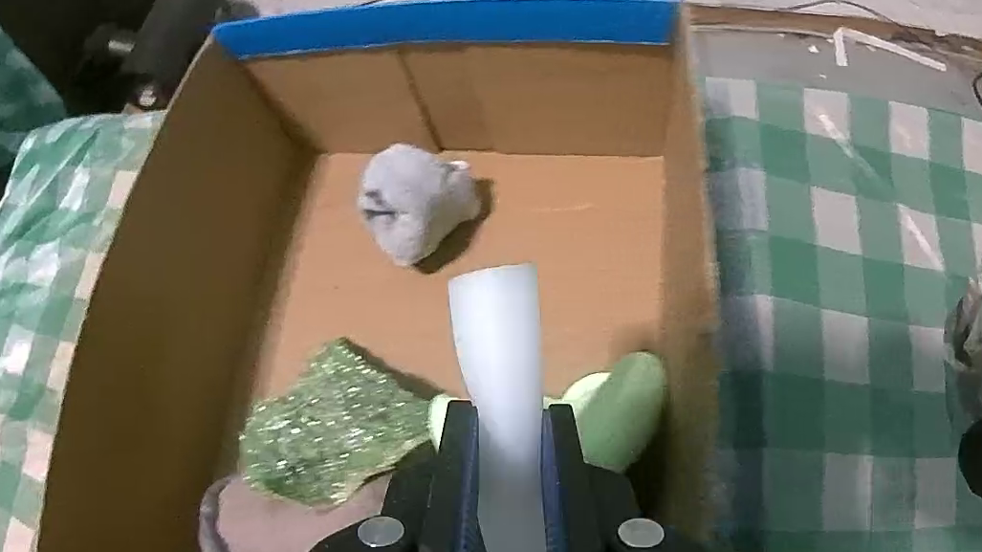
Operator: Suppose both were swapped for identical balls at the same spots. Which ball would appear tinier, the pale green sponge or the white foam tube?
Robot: the pale green sponge
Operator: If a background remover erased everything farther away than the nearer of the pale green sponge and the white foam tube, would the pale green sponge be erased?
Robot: yes
